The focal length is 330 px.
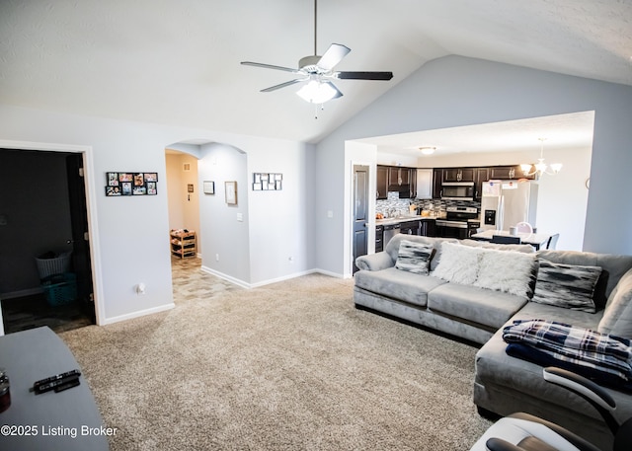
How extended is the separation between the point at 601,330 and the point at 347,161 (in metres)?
4.07

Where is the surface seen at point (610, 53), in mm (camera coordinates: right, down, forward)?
(2124, -1238, 2344)

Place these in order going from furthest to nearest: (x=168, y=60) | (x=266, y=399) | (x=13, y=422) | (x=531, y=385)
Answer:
1. (x=168, y=60)
2. (x=266, y=399)
3. (x=531, y=385)
4. (x=13, y=422)

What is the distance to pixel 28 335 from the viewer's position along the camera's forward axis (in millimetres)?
2041

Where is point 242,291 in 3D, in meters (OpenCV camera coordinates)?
(-1.17, 1.05, 5.16)

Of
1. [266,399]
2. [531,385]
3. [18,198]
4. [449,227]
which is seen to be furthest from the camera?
[449,227]

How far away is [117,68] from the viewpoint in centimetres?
308

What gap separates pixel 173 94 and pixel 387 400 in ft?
12.3

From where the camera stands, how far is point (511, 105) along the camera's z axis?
373 cm

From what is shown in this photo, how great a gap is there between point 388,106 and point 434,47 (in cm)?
108

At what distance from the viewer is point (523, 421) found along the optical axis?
1.58m

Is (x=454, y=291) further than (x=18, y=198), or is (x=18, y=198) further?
(x=18, y=198)

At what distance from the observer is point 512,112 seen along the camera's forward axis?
3740mm

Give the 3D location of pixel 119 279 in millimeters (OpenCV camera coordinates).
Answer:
(-2424, 672, 4023)

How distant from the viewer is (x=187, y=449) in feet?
6.73

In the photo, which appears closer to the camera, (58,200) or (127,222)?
(127,222)

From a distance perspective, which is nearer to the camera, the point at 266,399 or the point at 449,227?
the point at 266,399

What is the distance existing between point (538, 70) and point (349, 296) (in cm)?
361

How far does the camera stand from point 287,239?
5.80 metres

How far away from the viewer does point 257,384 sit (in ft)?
8.98

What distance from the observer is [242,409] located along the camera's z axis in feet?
7.98

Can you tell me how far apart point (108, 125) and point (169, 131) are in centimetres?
71

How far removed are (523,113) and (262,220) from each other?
3.84 metres
